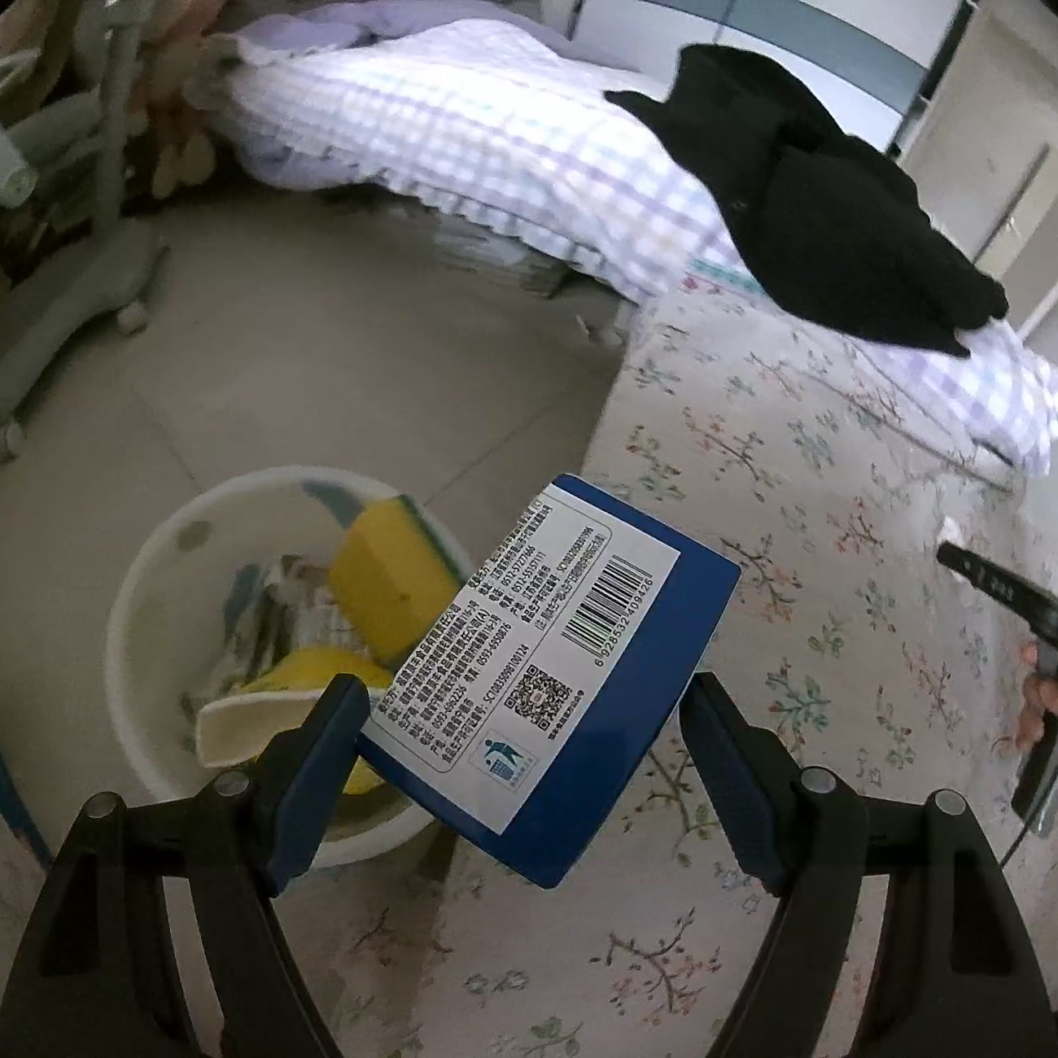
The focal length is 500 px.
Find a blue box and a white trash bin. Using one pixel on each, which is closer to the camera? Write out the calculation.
Blue box: at (552, 676), depth ≈ 10.1 cm
White trash bin: at (145, 587), depth ≈ 18.0 cm
Compare the depths: 10.1 < 18.0
Closer: blue box
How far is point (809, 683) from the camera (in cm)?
21.7
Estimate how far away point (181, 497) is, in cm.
50.1
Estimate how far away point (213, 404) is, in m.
0.572
